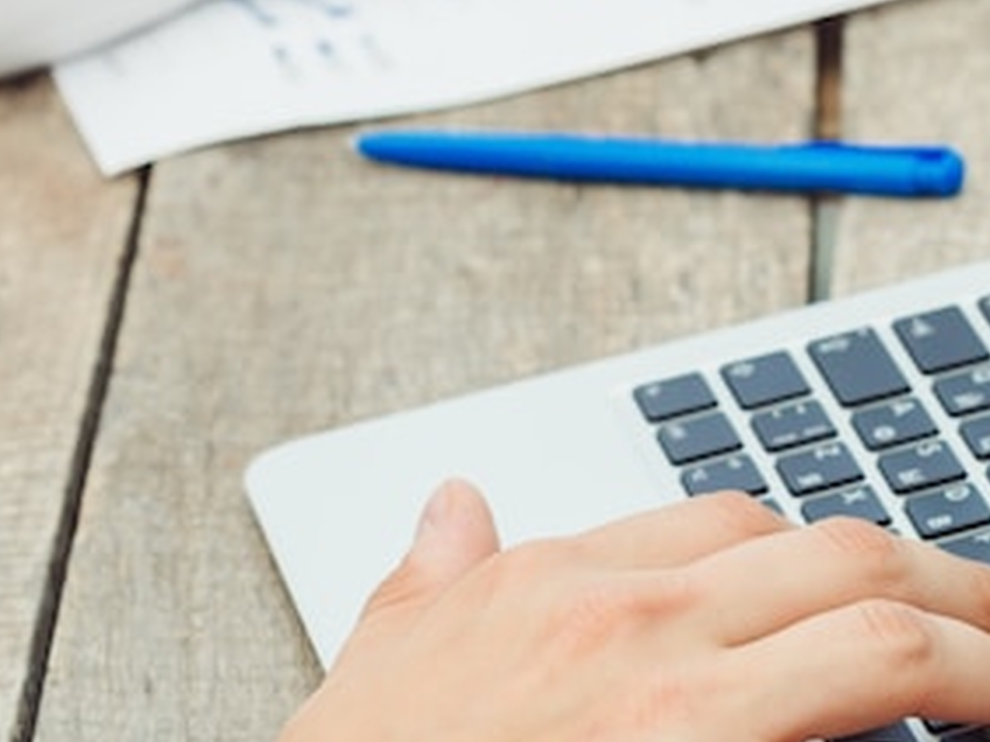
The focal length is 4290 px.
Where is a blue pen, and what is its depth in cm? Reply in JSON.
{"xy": [680, 162], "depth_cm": 97.1}
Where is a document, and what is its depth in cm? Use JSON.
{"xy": [508, 5], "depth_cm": 102.3}
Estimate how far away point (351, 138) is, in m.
0.99
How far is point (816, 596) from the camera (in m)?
0.80
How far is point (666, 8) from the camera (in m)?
1.02
